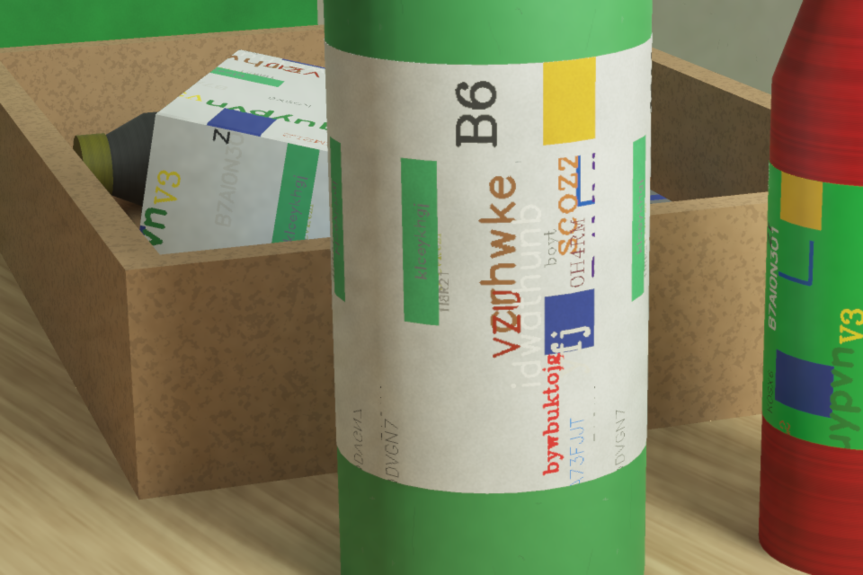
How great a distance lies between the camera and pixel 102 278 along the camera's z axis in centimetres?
70.4

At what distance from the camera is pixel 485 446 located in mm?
572

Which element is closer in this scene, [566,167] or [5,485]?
[566,167]

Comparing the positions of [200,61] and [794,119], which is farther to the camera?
[200,61]

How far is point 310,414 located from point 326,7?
16.6 centimetres

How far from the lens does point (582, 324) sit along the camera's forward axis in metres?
0.569

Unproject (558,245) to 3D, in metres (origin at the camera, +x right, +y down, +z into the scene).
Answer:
(0.033, -0.011, 0.560)

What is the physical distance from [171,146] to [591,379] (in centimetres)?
28.4

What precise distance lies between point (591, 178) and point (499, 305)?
40 millimetres

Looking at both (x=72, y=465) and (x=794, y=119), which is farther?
(x=72, y=465)

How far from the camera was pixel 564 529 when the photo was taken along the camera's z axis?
58.3 cm

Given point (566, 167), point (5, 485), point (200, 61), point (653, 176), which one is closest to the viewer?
point (566, 167)

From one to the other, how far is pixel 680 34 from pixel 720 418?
1.801ft

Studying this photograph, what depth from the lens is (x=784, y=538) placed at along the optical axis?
24.56 inches

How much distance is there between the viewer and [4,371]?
804 mm

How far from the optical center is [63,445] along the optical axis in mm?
729

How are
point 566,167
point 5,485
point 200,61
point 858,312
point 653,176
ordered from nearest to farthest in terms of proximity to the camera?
1. point 566,167
2. point 858,312
3. point 5,485
4. point 653,176
5. point 200,61

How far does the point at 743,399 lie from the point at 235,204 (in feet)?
0.674

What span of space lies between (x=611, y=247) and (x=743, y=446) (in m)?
0.170

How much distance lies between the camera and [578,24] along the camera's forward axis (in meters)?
0.546

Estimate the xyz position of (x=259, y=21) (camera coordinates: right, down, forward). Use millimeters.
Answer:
(-112, -173, 1414)

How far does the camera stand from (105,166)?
993 mm

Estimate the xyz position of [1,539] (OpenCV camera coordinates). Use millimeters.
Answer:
(-129, 76, 653)
